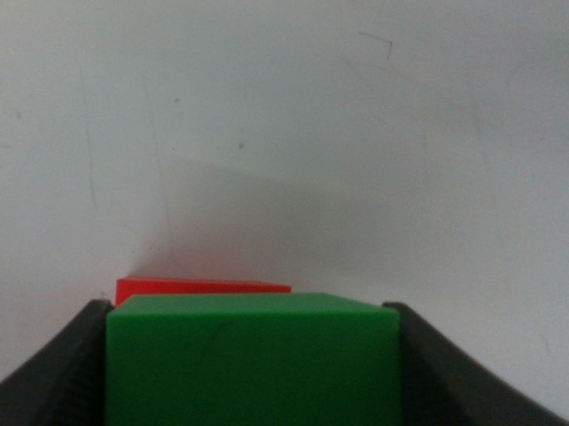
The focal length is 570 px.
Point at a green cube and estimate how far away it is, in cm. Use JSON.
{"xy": [240, 358], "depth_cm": 10.7}
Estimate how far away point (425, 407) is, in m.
0.091
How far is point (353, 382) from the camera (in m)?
0.104
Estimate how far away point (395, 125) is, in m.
0.228
